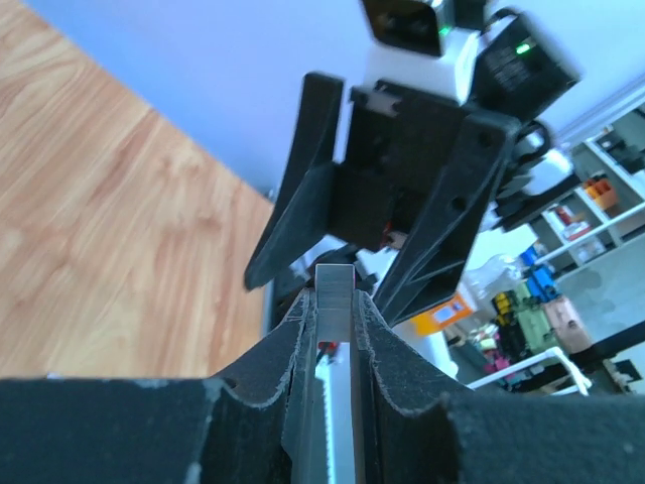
Nearer to camera: the surface at (634, 187), or the surface at (306, 114)? Answer: The surface at (306, 114)
Distance to the surface at (101, 322) exceeds distance to the surface at (344, 224) by how much (cm)? Answer: ~14.6 centimetres
What's the camera-distance offset of the surface at (485, 343) beyond the surface at (467, 119) (cm)? Answer: ~352.9 centimetres
Camera distance of the surface at (526, 314) (cm)? Answer: ~411.5 centimetres
how far away is the surface at (101, 322) from the surface at (306, 114)
(in cm) Answer: ~30.8 centimetres
The surface at (467, 119) from the surface at (344, 224), distance (cm)? Answer: ~10.0 centimetres
